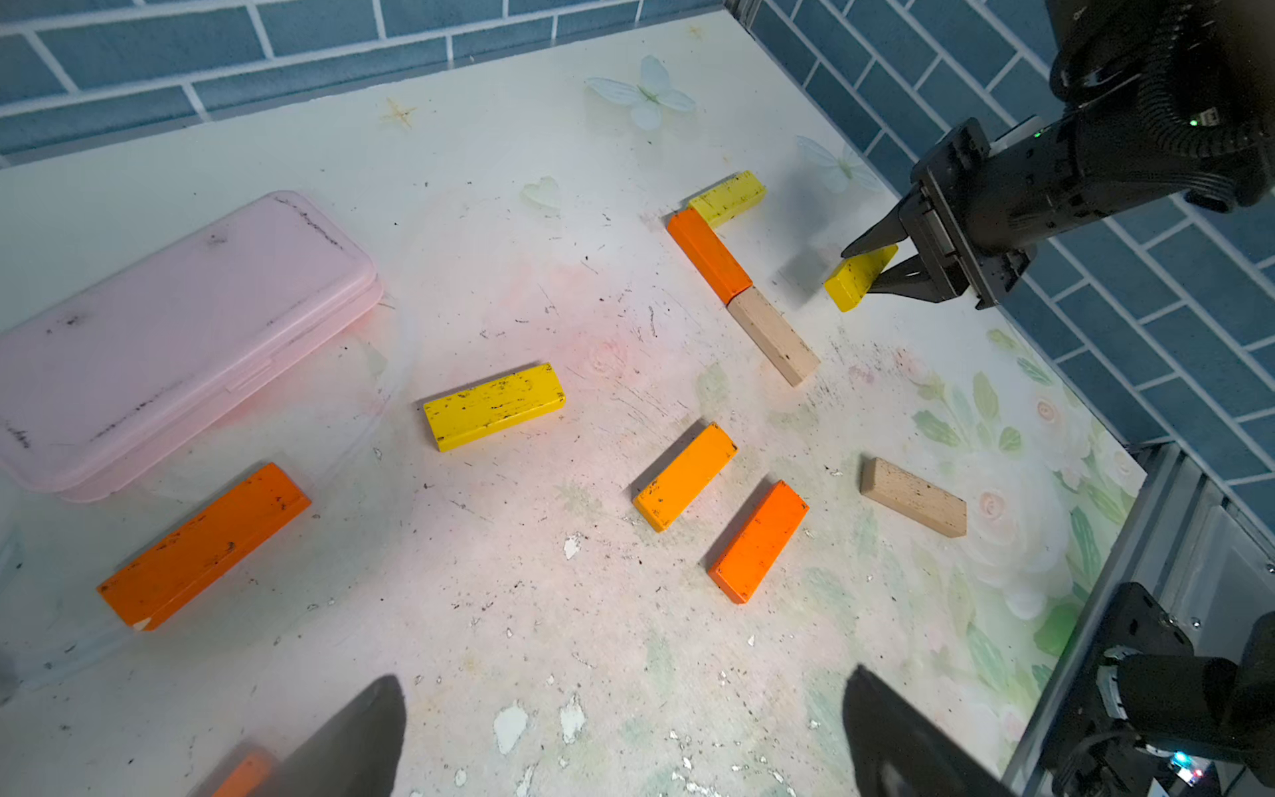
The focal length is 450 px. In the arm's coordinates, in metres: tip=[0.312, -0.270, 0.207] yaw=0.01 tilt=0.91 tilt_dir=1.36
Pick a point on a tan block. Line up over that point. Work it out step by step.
Tan block: at (772, 335)
Going straight down, the gripper lands at: (536, 649)
Error right in the image ≈ 0.178 m
Error up in the image ≈ 0.220 m
Image right, in the arm's axes = (cos(yaw), sin(yaw)) = (cos(0.01), sin(0.01)) = (1.000, 0.010)
Image up, in the arm's axes = (-sin(yaw), cos(yaw)) = (-0.010, 1.000)
Move = error right × image right + error up × image up = 0.178 × (1.000, 0.010) + 0.220 × (-0.010, 1.000) = (0.176, 0.222) m
New position = tip + move = (0.312, -0.270) + (0.176, 0.222) = (0.488, -0.048) m
Distance to move = √(0.176² + 0.222²) = 0.283 m
Lined up to begin with (within 0.02 m)? 0.283 ≥ 0.02, so no
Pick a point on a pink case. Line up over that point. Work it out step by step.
Pink case: at (180, 331)
Going straight down, the gripper lands at: (536, 649)
Error right in the image ≈ -0.210 m
Error up in the image ≈ 0.155 m
Image right, in the arm's axes = (cos(yaw), sin(yaw)) = (cos(0.01), sin(0.01)) = (1.000, 0.010)
Image up, in the arm's axes = (-sin(yaw), cos(yaw)) = (-0.010, 1.000)
Move = error right × image right + error up × image up = -0.210 × (1.000, 0.010) + 0.155 × (-0.010, 1.000) = (-0.212, 0.153) m
New position = tip + move = (0.312, -0.270) + (-0.212, 0.153) = (0.100, -0.117) m
Distance to move = √((-0.212)² + 0.153²) = 0.261 m
Lined up to begin with (within 0.02 m)? 0.261 ≥ 0.02, so no
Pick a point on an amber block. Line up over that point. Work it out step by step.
Amber block: at (683, 476)
Going straight down, the gripper lands at: (536, 649)
Error right in the image ≈ 0.093 m
Error up in the image ≈ 0.101 m
Image right, in the arm's axes = (cos(yaw), sin(yaw)) = (cos(0.01), sin(0.01)) = (1.000, 0.010)
Image up, in the arm's axes = (-sin(yaw), cos(yaw)) = (-0.010, 1.000)
Move = error right × image right + error up × image up = 0.093 × (1.000, 0.010) + 0.101 × (-0.010, 1.000) = (0.092, 0.102) m
New position = tip + move = (0.312, -0.270) + (0.092, 0.102) = (0.404, -0.168) m
Distance to move = √(0.092² + 0.102²) = 0.137 m
Lined up to begin with (within 0.02 m)? 0.137 ≥ 0.02, so no
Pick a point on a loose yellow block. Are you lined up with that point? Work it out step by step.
Loose yellow block: at (494, 407)
Going straight down, the gripper lands at: (536, 649)
Error right in the image ≈ -0.039 m
Error up in the image ≈ 0.136 m
Image right, in the arm's axes = (cos(yaw), sin(yaw)) = (cos(0.01), sin(0.01)) = (1.000, 0.010)
Image up, in the arm's axes = (-sin(yaw), cos(yaw)) = (-0.010, 1.000)
Move = error right × image right + error up × image up = -0.039 × (1.000, 0.010) + 0.136 × (-0.010, 1.000) = (-0.040, 0.136) m
New position = tip + move = (0.312, -0.270) + (-0.040, 0.136) = (0.272, -0.134) m
Distance to move = √((-0.040)² + 0.136²) = 0.142 m
Lined up (within 0.02 m)? 0.142 ≥ 0.02, so no
